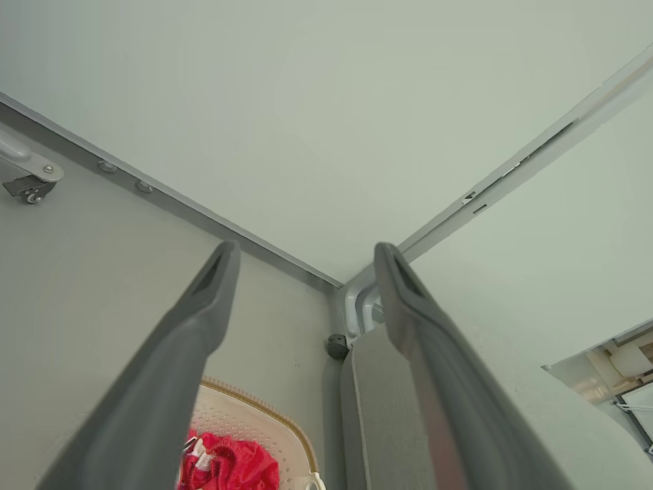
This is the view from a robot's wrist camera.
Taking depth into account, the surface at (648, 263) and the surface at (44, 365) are 58 inches apart.
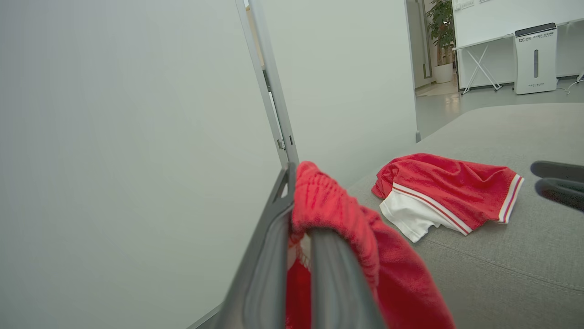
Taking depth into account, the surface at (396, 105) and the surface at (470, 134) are 20 inches apart.
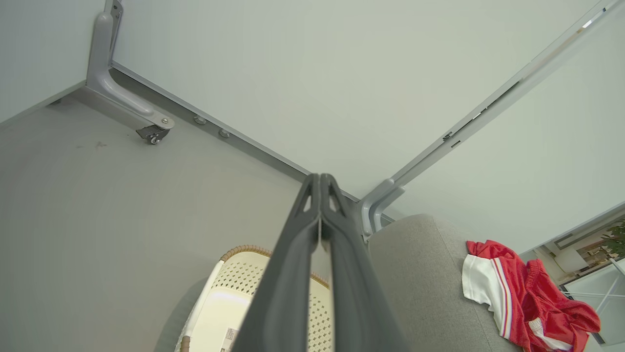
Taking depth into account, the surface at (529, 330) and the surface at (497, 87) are 25 inches apart.
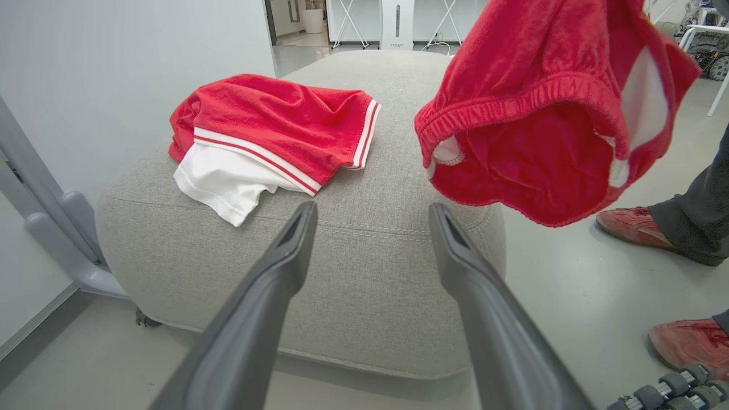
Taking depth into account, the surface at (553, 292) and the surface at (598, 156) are 22 inches apart.
